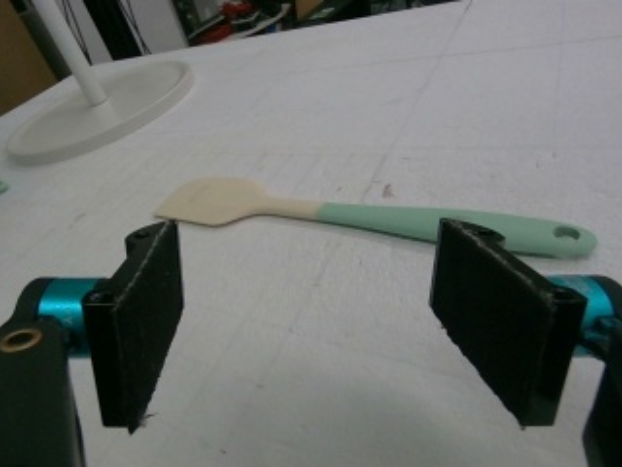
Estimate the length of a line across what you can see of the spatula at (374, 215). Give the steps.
Physical span ≈ 20.9 cm
Endpoints: (169, 197), (593, 236)
Span in pixels = √((593 - 169)² + (236 - 197)²) = 426 px
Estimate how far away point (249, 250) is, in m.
0.202
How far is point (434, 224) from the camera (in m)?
0.170
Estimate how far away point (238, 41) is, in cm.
52.2
